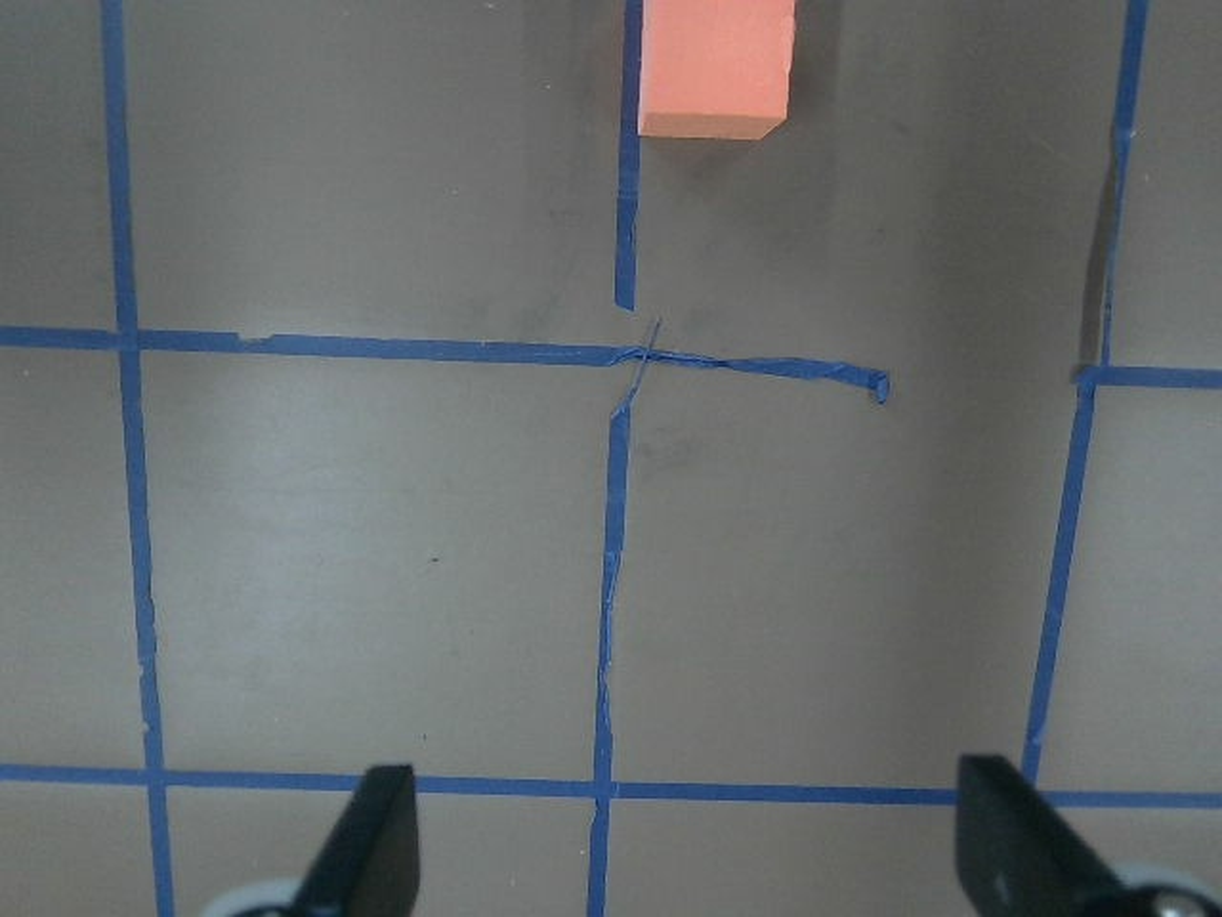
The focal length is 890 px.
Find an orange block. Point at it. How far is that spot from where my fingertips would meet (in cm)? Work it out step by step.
Where the fingertips would meet: pixel (680, 781), depth ~ 16.0 cm
Orange block: pixel (715, 56), depth ~ 35.9 cm
Forward = object depth - fingertip depth = 35.9 - 16.0 = 19.9 cm
Right of the fingertips ~ 2.9 cm
Down from the fingertips ~ -22.2 cm
Straight-line distance = sqrt(forward**2 + right**2 + down**2) = sqrt(19.9**2 + 2.9**2 + (-22.2)**2) = 30.0 cm
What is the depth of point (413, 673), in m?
0.477
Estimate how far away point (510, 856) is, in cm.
50.1
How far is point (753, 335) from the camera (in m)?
0.444
